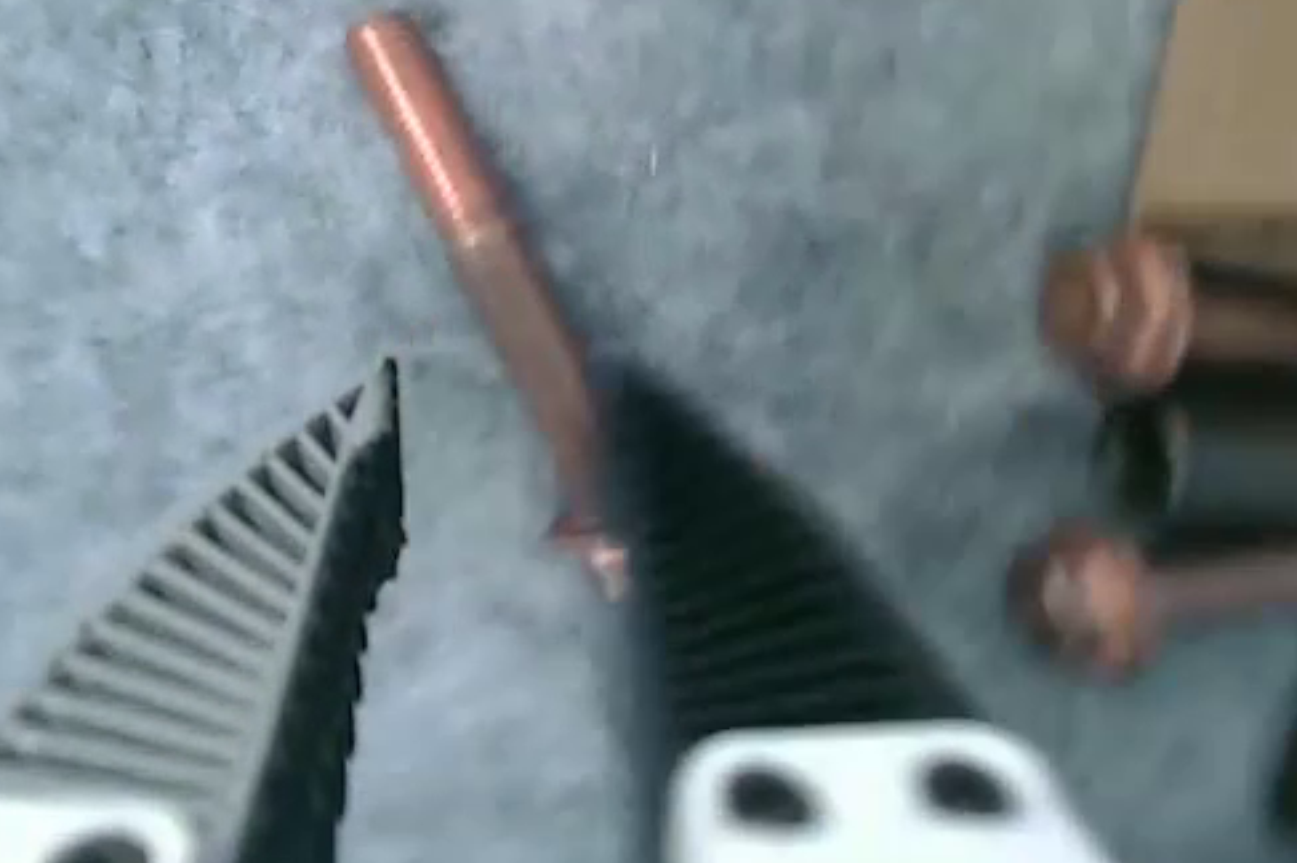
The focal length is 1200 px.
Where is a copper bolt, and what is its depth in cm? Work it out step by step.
Location: (392, 59)
Edges: (383, 14), (600, 510)
Size in the image = √((600 - 383)² + (510 - 14)²) = 541 px
Actual size ≈ 6.1 cm
Distance from the camera = focal length · actual size / size in the image = 1200 · 6.1 / 541 = 13.5 cm
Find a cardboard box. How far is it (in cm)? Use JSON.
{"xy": [1263, 174], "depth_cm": 13.0}
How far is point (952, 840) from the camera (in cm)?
6.9
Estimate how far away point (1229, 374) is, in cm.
13.7
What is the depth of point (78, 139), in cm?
13.8
